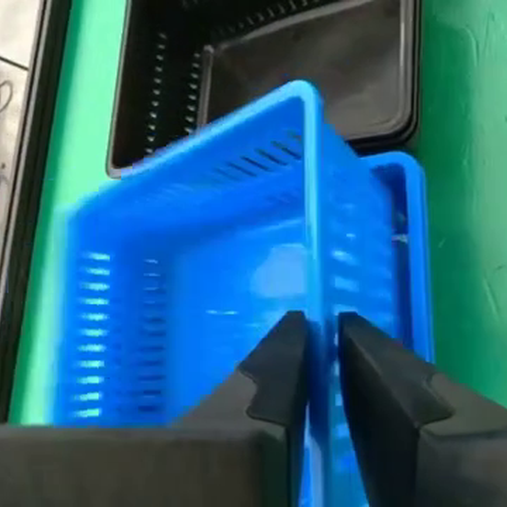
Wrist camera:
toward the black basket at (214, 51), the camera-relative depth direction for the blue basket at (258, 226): farther
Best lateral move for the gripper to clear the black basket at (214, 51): right.
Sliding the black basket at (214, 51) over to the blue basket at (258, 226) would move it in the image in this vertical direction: down.
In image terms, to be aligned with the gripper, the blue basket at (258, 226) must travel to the right.
